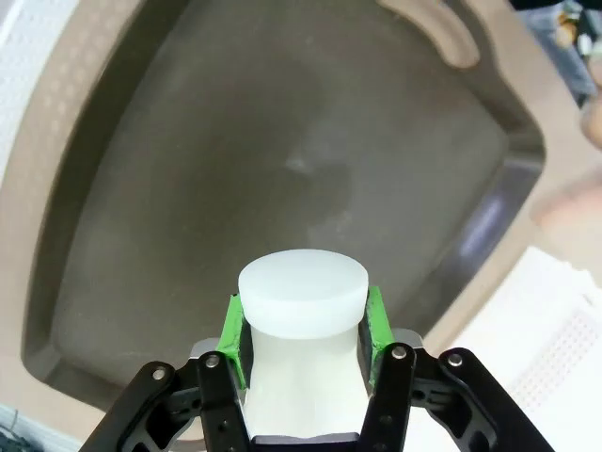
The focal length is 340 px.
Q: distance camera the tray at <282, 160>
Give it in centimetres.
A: 20.3 cm.
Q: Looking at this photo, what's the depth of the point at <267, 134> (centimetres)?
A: 19.7 cm.
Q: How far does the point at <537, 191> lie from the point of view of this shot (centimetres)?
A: 21.7 cm.
